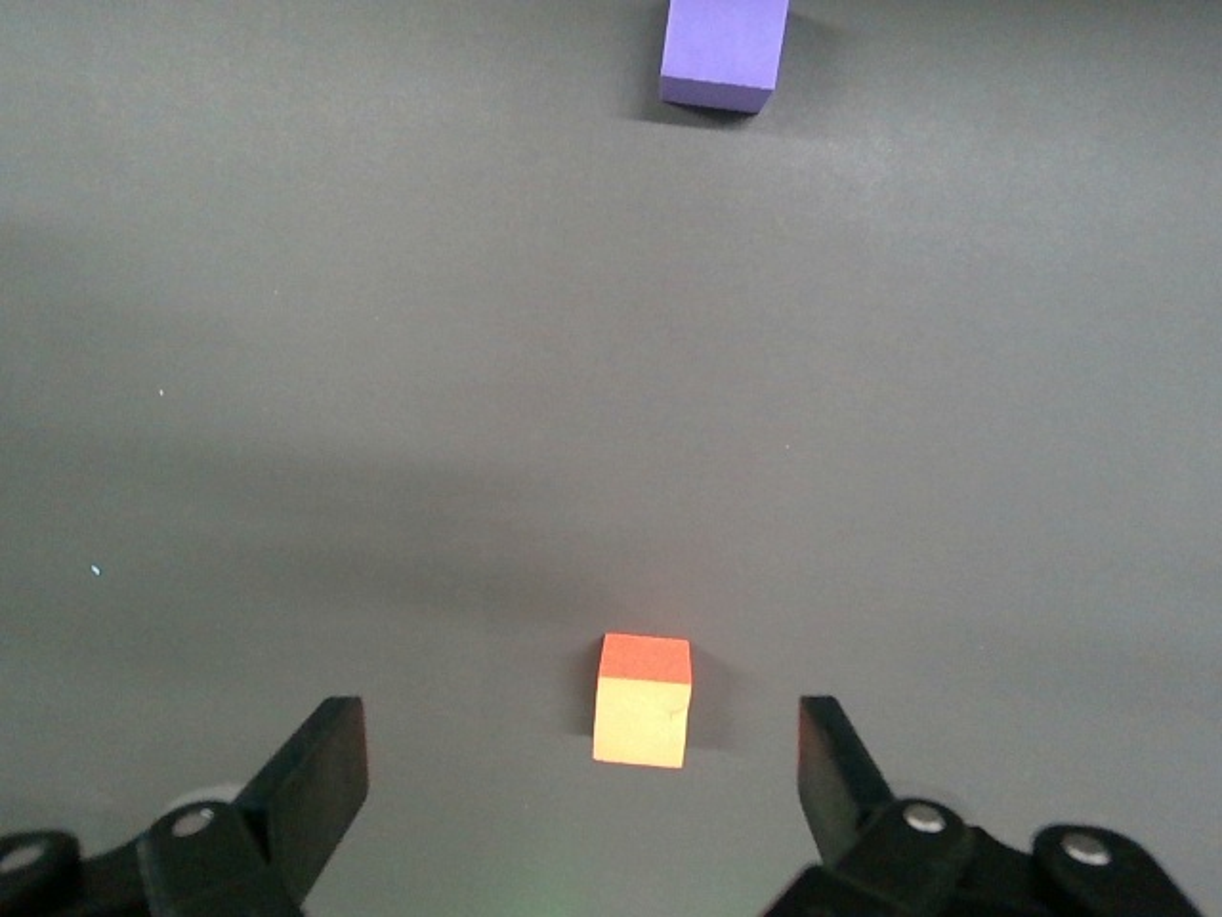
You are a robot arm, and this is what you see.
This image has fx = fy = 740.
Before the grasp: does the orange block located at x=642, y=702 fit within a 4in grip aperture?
yes
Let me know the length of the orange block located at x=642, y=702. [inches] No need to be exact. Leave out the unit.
3
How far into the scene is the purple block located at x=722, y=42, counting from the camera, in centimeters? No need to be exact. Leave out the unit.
39
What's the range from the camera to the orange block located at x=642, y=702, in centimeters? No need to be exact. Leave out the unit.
47
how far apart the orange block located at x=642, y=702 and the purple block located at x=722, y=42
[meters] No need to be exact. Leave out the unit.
0.39
